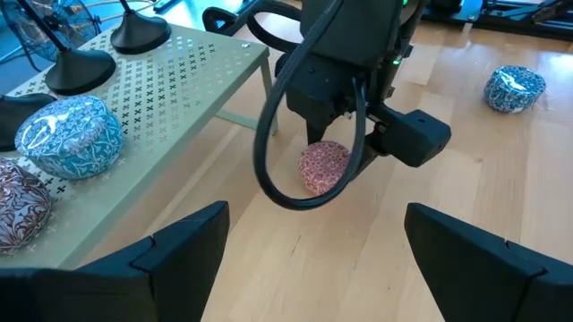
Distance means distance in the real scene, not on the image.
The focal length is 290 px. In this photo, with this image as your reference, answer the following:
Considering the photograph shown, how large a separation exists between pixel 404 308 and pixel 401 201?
0.380 ft

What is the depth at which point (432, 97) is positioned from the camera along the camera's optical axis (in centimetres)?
43.7

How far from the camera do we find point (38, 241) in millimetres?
192

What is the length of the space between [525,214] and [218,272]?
343 mm

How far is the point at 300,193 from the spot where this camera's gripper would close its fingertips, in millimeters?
249

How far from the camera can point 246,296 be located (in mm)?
292

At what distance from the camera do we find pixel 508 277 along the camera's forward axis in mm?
62

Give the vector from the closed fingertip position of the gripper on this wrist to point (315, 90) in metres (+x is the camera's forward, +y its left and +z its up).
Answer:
(0.117, -0.011, 0.076)

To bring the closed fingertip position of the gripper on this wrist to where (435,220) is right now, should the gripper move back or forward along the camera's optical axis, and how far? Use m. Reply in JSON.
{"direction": "back", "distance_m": 0.022}

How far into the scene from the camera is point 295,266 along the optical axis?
12.02 inches

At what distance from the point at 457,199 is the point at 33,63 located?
2890 millimetres

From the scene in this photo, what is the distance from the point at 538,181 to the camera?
33.9 centimetres

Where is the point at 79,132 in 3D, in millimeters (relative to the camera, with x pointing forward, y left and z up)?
(198, 144, 22)

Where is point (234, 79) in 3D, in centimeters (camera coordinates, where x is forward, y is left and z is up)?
(28.1, 5.3, 8.2)

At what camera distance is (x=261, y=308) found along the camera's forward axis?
0.933ft

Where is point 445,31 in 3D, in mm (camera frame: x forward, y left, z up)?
(536, -292, 247)

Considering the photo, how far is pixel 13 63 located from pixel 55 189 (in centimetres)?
290.1

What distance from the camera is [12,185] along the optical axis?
0.176 metres

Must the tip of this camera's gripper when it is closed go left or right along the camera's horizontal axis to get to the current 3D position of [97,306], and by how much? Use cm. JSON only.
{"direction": "left", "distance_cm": 4.1}

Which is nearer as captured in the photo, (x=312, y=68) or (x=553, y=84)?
(x=312, y=68)

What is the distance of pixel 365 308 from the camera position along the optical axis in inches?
10.88

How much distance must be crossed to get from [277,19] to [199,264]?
0.633 m

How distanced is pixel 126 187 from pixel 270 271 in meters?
0.167

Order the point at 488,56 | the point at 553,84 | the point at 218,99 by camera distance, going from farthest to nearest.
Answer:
the point at 488,56
the point at 553,84
the point at 218,99

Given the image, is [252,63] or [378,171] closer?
[252,63]

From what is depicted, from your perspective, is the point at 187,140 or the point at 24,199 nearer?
the point at 24,199

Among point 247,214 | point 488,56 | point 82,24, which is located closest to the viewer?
point 247,214
